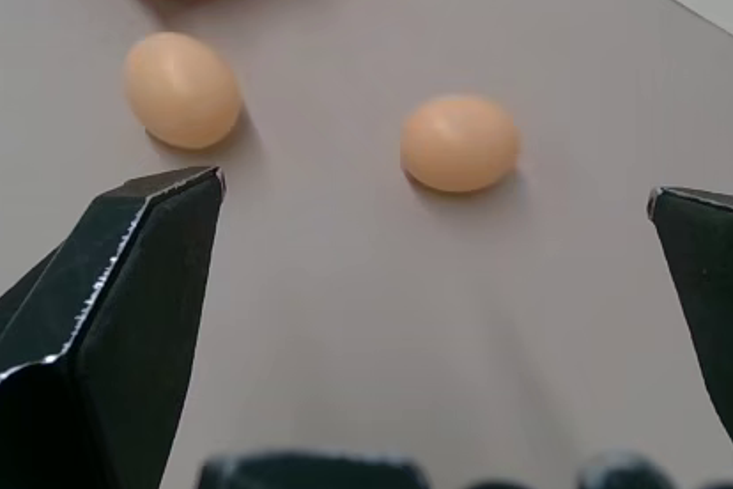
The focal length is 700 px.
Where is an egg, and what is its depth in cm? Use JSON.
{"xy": [461, 144], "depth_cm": 26.7}
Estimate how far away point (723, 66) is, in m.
0.371
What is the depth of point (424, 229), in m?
0.278
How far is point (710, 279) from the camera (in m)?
0.087
